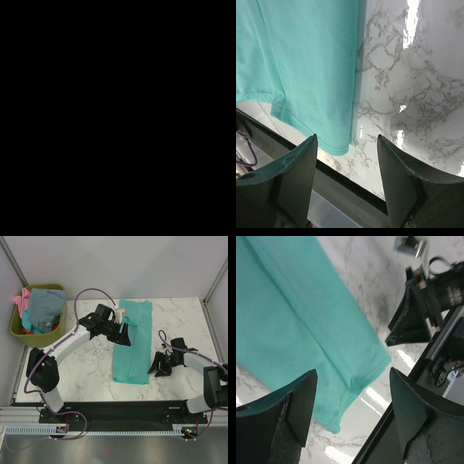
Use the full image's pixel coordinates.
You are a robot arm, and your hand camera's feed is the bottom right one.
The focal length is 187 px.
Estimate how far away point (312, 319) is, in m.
0.310
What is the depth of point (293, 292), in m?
0.290
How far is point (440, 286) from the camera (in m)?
0.270
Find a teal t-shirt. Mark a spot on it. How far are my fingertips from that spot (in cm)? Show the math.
Where the fingertips would meet: pixel (352, 374), depth: about 14.9 cm
Teal t-shirt: pixel (285, 317), depth: about 28.7 cm
Forward = object depth - fingertip depth = 28.7 - 14.9 = 13.8 cm
Right of the fingertips: about -10.5 cm
Down from the fingertips: about -7.1 cm
Distance = sqrt(forward^2 + right^2 + down^2) = sqrt(13.8^2 + (-10.5)^2 + (-7.1)^2) = 18.7 cm
